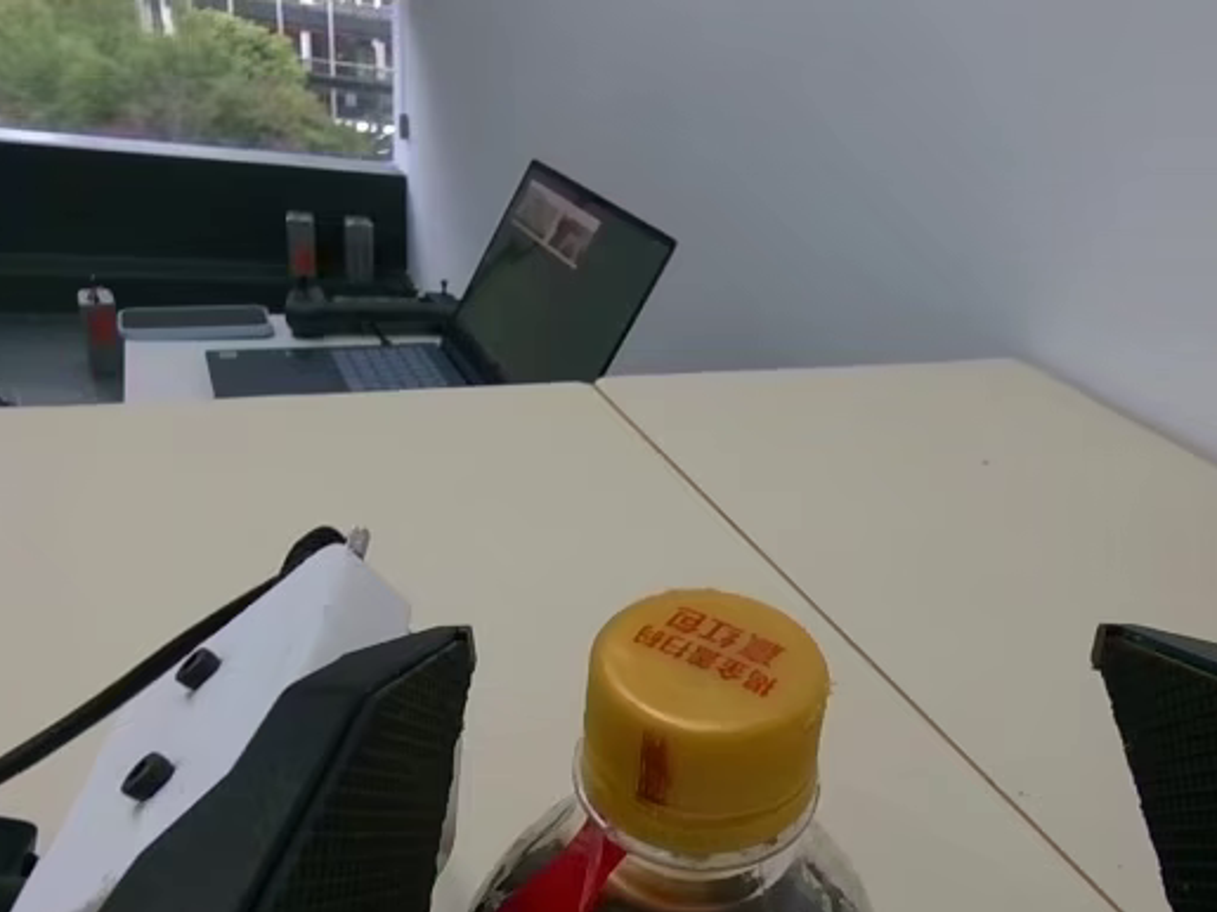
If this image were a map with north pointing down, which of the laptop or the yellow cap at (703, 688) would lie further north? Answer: The yellow cap
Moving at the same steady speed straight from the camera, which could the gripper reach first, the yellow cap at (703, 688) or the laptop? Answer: The yellow cap
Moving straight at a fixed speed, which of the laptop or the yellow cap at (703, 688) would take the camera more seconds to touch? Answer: The laptop
